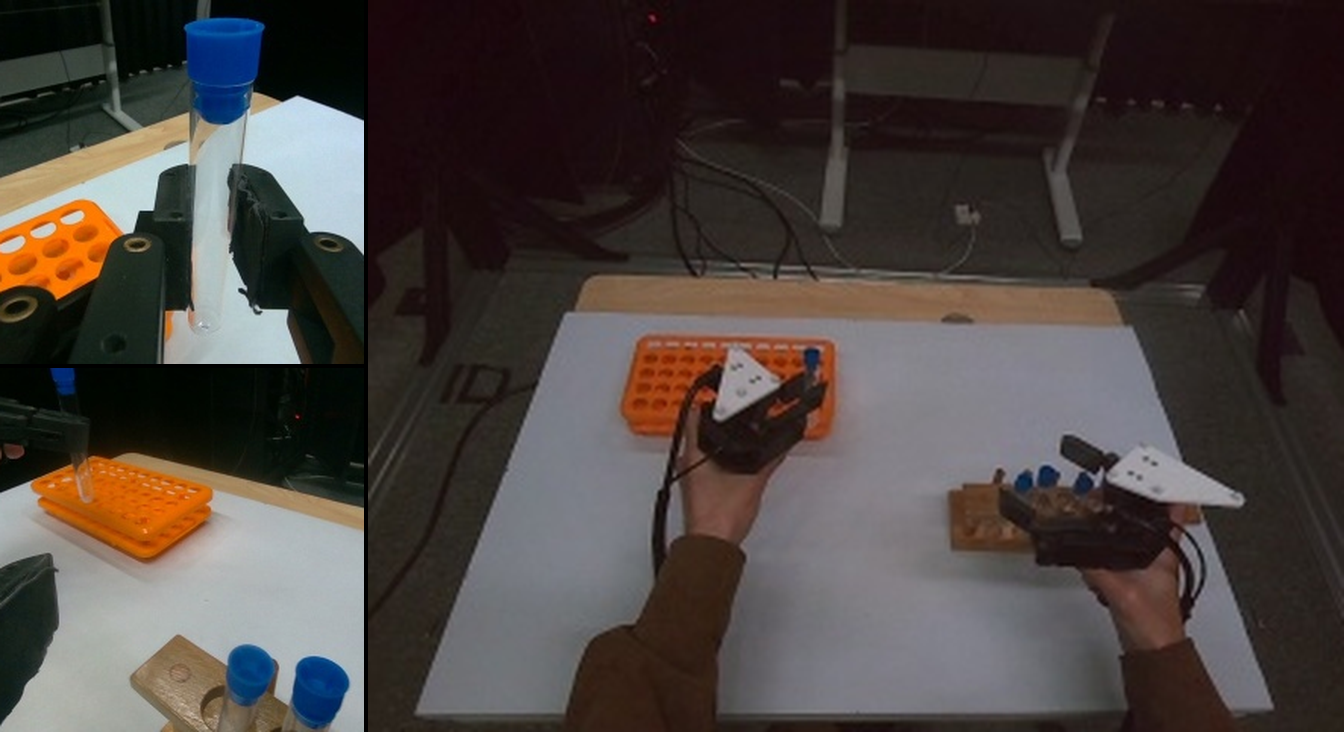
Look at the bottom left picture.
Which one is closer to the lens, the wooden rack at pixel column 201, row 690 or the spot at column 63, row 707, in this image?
the wooden rack at pixel column 201, row 690
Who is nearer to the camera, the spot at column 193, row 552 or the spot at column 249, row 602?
the spot at column 249, row 602
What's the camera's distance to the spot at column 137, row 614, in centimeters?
30.7 cm
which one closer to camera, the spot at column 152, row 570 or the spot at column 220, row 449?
the spot at column 152, row 570
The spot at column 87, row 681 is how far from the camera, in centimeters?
25.3 cm
